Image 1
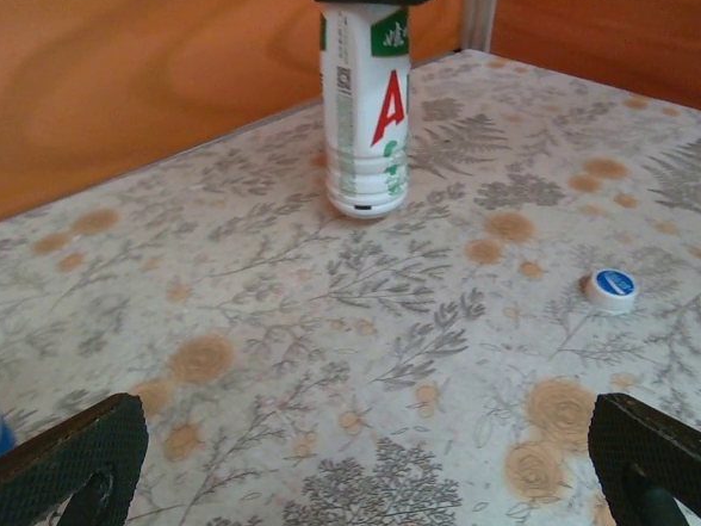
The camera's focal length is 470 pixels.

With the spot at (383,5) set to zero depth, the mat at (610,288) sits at 0.060 m.
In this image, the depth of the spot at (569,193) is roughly 0.417 m.
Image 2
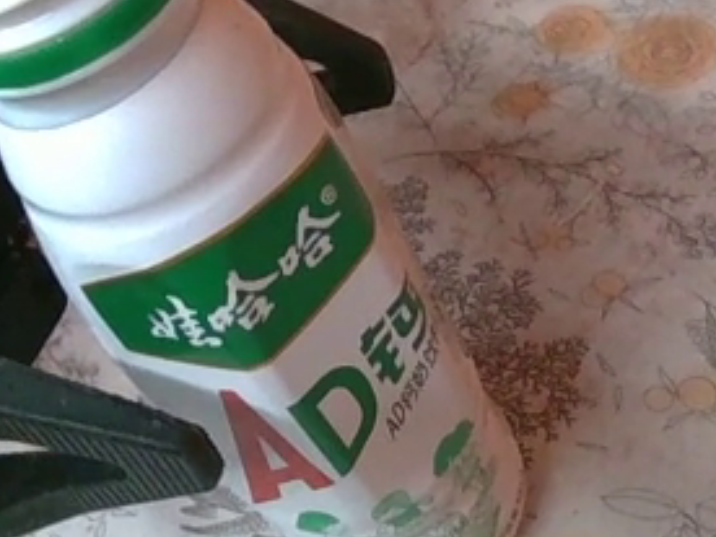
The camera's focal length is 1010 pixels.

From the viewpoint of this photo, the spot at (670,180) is 0.327 m away.
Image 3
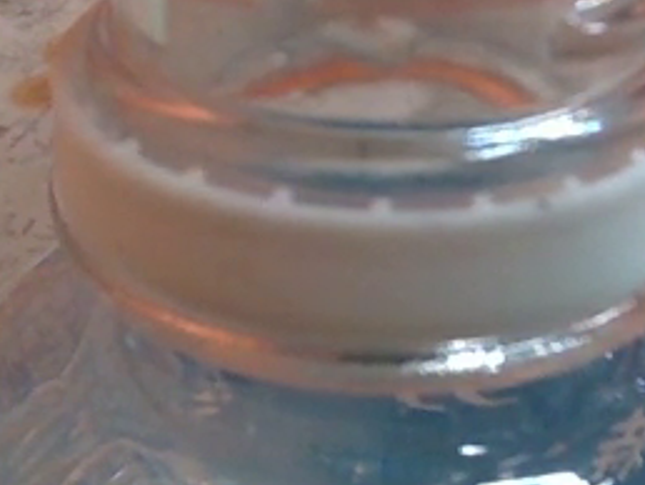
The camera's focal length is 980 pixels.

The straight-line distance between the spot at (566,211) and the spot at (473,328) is 0.048 m.
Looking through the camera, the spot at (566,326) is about 0.246 m away.
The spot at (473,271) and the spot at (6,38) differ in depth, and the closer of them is the spot at (473,271).
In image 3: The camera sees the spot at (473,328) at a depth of 0.245 m.
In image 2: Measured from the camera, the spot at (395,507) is 0.225 m away.
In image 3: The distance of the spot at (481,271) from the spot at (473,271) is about 0.002 m.
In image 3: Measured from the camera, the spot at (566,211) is 0.269 m away.
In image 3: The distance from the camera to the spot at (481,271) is 0.259 m.
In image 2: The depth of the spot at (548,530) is 0.269 m.
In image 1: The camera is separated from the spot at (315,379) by 0.281 m.
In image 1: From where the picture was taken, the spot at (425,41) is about 0.731 m away.
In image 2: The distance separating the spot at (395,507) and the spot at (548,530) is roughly 0.064 m.
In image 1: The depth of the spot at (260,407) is 0.269 m.
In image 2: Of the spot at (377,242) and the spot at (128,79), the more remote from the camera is the spot at (377,242).
